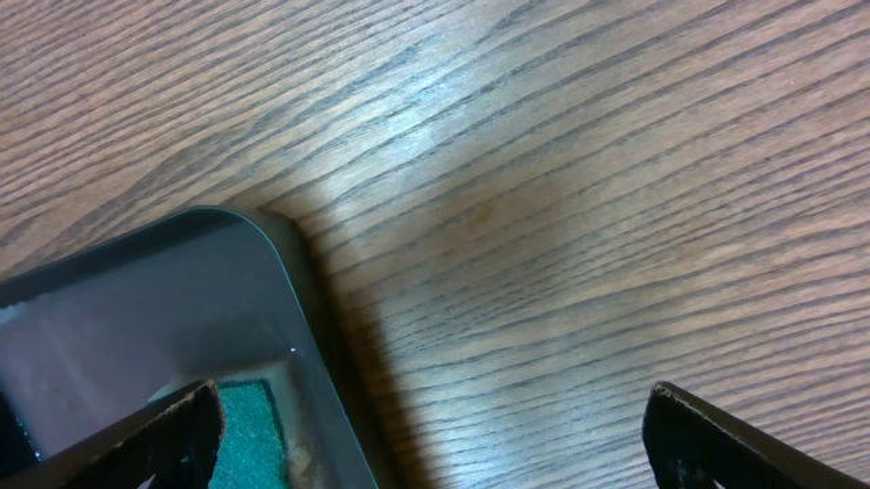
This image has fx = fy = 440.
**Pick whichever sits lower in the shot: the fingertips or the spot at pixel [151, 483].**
the spot at pixel [151, 483]

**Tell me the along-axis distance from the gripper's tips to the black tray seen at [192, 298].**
9.5 cm

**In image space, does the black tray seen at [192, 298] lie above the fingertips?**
yes

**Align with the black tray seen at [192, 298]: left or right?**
left

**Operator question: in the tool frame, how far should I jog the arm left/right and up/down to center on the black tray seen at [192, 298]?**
left by 10.7 cm, down by 3.3 cm

